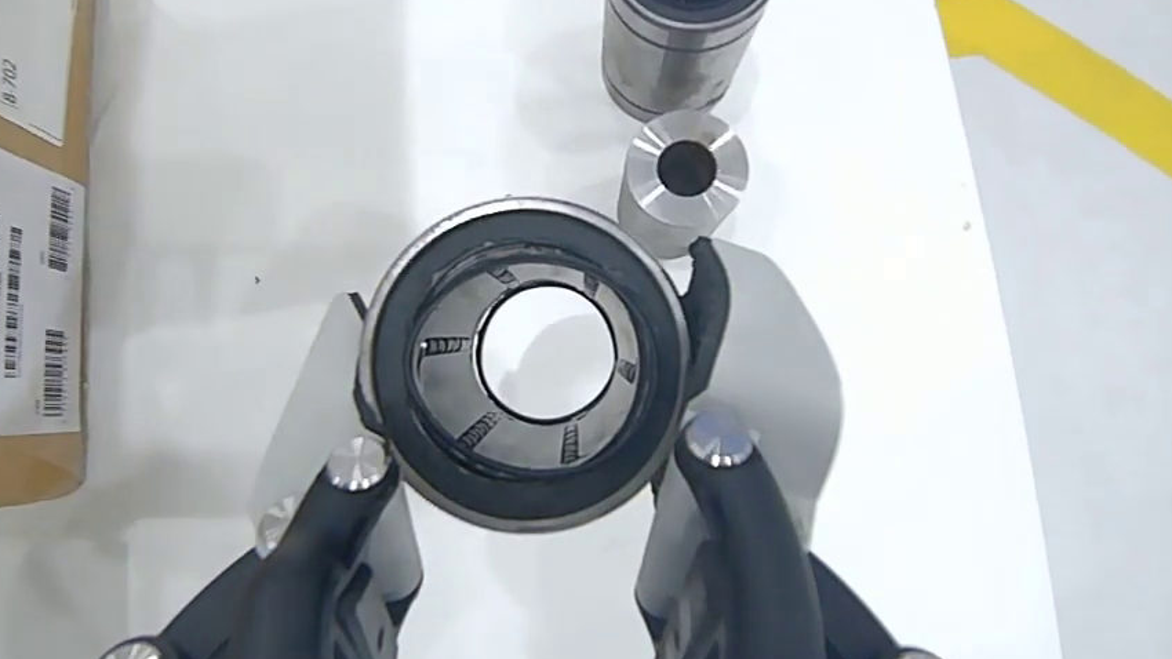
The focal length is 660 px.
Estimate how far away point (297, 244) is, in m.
0.26
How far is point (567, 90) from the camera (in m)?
0.26
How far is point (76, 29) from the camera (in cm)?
26.6
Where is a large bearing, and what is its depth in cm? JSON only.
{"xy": [437, 425], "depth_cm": 10.0}
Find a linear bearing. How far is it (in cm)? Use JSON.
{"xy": [685, 10], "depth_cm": 18.9}
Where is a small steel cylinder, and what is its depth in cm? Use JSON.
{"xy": [685, 177], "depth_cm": 20.4}
